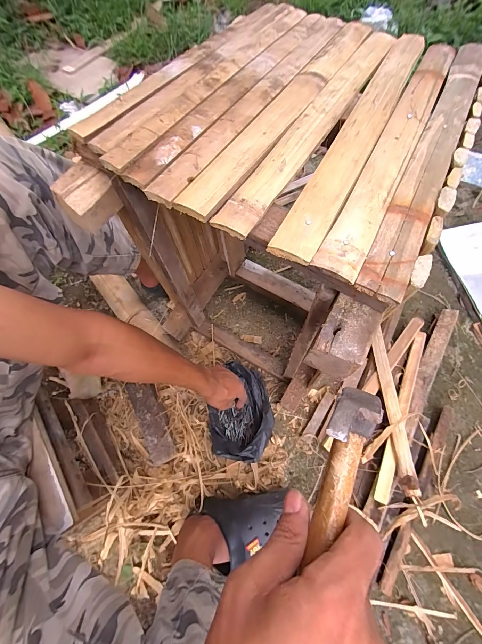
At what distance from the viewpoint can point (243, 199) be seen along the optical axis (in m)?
0.236

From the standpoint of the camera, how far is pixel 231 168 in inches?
9.89

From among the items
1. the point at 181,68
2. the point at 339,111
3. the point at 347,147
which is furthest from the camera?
the point at 181,68

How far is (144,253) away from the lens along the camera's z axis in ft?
1.667

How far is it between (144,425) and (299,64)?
2.361 ft

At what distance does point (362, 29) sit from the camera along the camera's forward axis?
1.149 ft

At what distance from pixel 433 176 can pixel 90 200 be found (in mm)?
360

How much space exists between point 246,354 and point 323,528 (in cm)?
53.2

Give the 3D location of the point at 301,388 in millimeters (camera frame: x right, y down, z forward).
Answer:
(132, 138, 601)

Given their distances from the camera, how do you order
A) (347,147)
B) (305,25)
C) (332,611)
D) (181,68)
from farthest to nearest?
1. (305,25)
2. (181,68)
3. (347,147)
4. (332,611)

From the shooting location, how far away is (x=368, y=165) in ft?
0.825

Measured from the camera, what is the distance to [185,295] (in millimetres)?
574

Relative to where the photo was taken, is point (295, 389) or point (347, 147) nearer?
point (347, 147)

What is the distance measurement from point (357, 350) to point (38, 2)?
2128 millimetres

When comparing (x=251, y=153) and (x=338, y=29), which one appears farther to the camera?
(x=338, y=29)

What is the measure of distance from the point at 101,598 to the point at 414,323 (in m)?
0.731

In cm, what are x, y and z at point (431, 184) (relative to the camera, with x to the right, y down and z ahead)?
(16.9, -12.2, 23.8)

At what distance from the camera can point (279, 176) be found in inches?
9.60

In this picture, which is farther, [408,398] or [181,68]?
[408,398]

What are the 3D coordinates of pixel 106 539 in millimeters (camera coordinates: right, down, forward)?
(-291, 470, 641)

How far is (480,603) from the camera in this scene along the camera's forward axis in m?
0.522

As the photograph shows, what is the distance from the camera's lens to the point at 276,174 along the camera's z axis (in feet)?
0.805

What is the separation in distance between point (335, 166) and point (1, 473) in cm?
53.3
